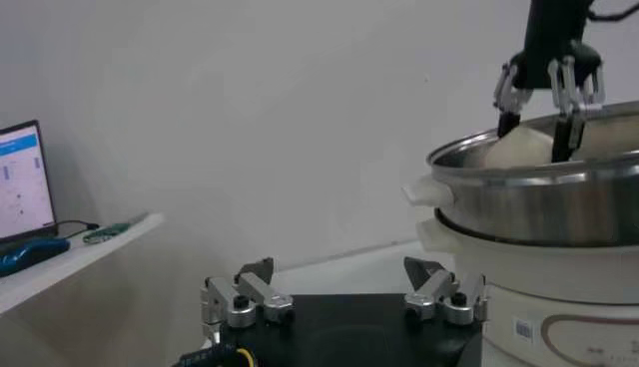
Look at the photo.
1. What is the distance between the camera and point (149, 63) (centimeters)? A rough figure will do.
~69 cm.
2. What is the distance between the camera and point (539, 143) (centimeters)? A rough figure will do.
~34 cm.
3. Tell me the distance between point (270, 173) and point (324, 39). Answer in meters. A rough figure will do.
~0.30 m.
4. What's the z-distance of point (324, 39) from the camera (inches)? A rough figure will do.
~26 in.
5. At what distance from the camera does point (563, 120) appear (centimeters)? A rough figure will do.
~31 cm.
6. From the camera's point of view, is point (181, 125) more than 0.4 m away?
Yep.
